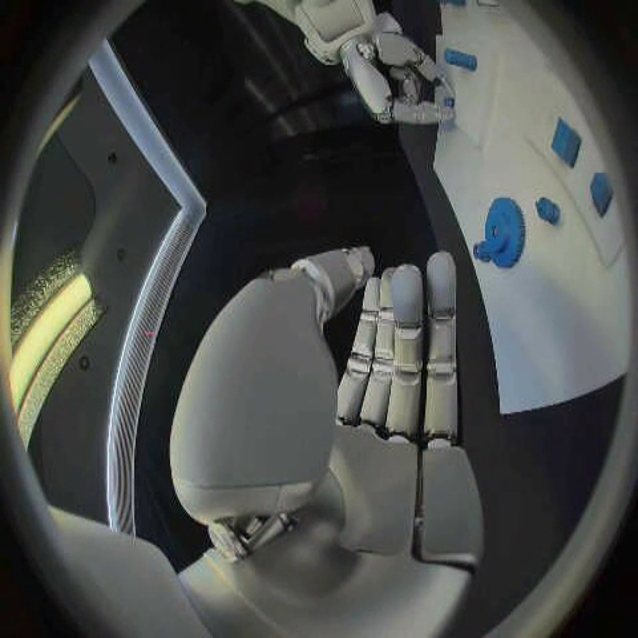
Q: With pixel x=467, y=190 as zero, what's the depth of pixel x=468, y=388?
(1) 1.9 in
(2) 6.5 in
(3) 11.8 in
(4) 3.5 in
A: (1) 1.9 in
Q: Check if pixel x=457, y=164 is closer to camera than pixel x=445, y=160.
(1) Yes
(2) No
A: (1) Yes
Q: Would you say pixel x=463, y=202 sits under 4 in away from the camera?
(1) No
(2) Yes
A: (1) No
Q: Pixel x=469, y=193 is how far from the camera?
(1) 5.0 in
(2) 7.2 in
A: (2) 7.2 in
